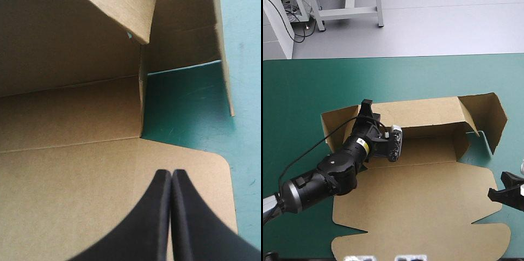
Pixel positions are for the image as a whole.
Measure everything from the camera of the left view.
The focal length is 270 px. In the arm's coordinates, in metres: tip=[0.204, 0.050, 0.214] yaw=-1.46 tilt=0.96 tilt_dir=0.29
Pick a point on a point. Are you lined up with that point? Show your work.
Point: pixel (171, 177)
Where the gripper would land if it went straight down: (206, 241)
Offset right in the picture ≈ 0.004 m
Offset up in the picture ≈ 0.000 m
Picture right, in the arm's axes = (cos(yaw), sin(yaw)) = (cos(-1.46), sin(-1.46)) = (0.111, -0.994)
Picture up, in the arm's axes = (-sin(yaw), cos(yaw)) = (0.994, 0.111)
Move = offset right * picture right + offset up * picture up = 0.004 * (0.111, -0.994) + 0.000 * (0.994, 0.111) = (0.000, -0.004) m
New position = tip + move = (0.204, 0.050) + (0.000, -0.004) = (0.204, 0.046) m
Distance to move = sqrt(0.000^2 + (-0.004)^2) = 0.004 m
Lined up (within 0.02 m)? 0.004 < 0.02, so yes
